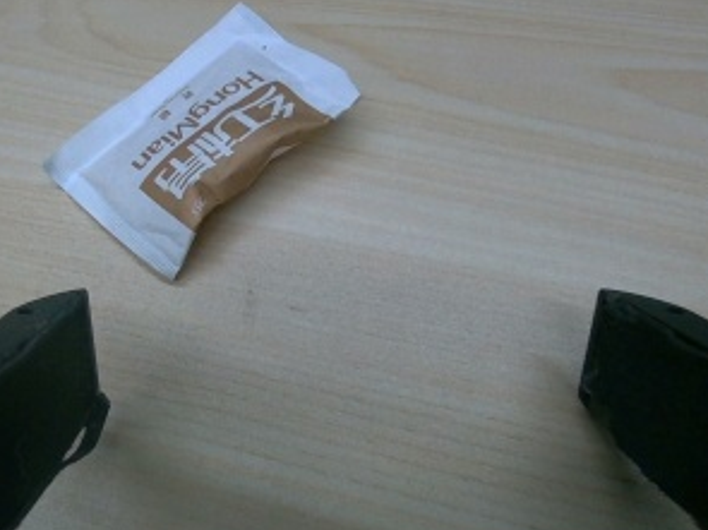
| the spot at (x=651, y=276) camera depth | 117 millimetres |
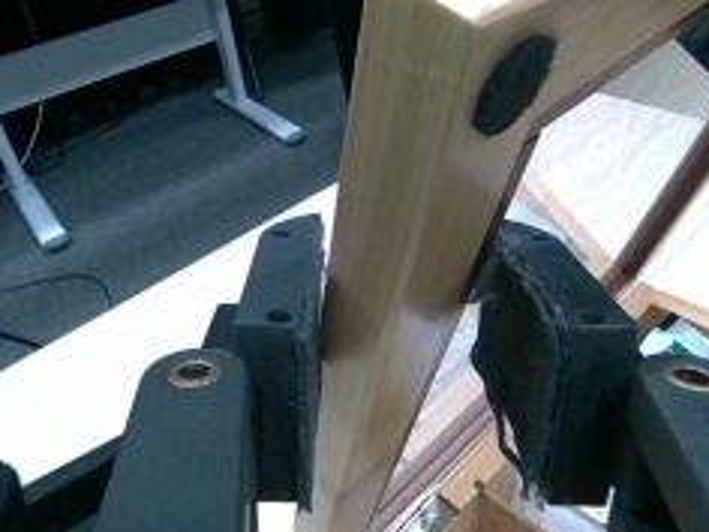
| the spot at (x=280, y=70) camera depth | 2534 millimetres |
